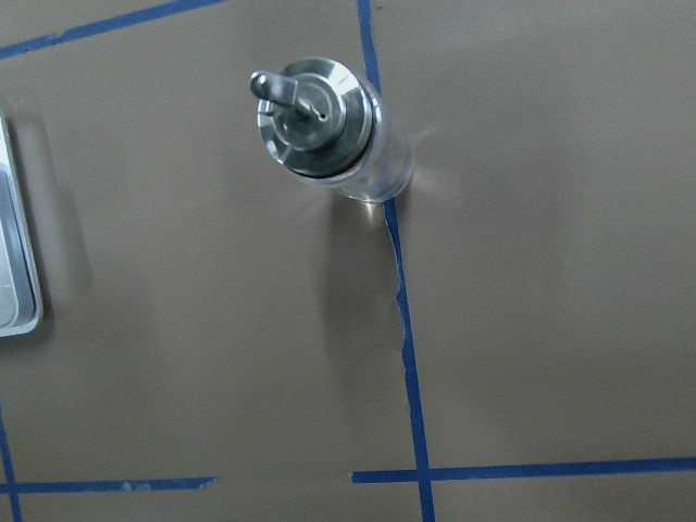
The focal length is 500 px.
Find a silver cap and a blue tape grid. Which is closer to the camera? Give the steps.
Silver cap: at (315, 109), depth ≈ 23.8 cm
Blue tape grid: at (15, 488), depth ≈ 47.2 cm
Comparison: 23.8 < 47.2
Closer to the camera: silver cap
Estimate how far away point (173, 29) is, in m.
0.411
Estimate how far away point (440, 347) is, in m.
0.390
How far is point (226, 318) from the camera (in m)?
0.422
